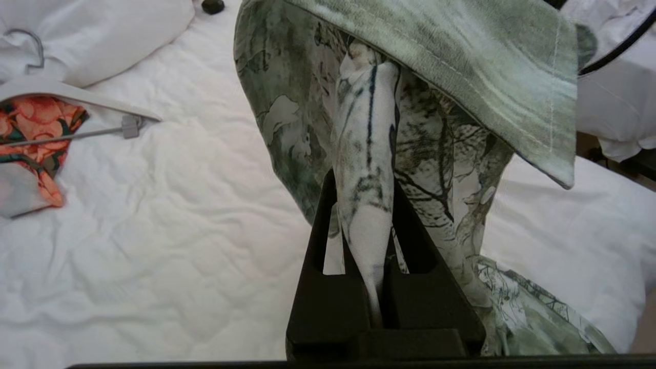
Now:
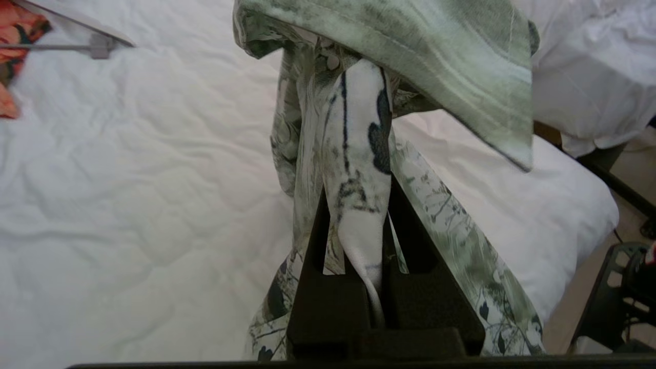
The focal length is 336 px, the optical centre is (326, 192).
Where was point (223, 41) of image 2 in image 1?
[241, 105]
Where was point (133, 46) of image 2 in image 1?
[159, 121]
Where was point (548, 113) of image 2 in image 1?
[583, 121]
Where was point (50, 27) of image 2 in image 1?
[87, 116]
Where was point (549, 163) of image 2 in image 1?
[593, 183]
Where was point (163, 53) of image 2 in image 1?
[187, 124]
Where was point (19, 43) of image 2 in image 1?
[62, 135]
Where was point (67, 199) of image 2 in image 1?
[110, 281]
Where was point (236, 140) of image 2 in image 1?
[262, 201]
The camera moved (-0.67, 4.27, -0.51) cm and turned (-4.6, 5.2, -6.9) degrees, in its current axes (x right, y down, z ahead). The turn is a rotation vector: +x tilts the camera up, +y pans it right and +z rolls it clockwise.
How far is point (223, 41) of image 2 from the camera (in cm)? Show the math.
In image 1: (241, 105)
Lens distortion: small
With the camera's turn undone = (241, 105) rotated by (4.6, -5.2, 6.9) degrees = (219, 61)
Parallax in y = 61 - 41 = 20 px
Pixels from centre = 61 - 192 = -131 px
Depth = (focal length · move down - pixels from centre · move ahead) / parallax = (336 · 4.27 - (-131) · (-0.51)) / 20 = (1434.72 - 66.81) / 20 = 1367.91 / 20 = 68.4 cm
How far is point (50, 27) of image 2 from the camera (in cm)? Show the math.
In image 1: (87, 116)
Lens distortion: small
With the camera's turn undone = (87, 116) rotated by (4.6, -5.2, 6.9) degrees = (45, 47)
Parallax in y = 47 - 27 = 20 px
Pixels from centre = 47 - 192 = -145 px
Depth = (focal length · move down - pixels from centre · move ahead) / parallax = (336 · 4.27 - (-145) · (-0.51)) / 20 = (1434.72 - 73.95) / 20 = 1360.77 / 20 = 68.0 cm
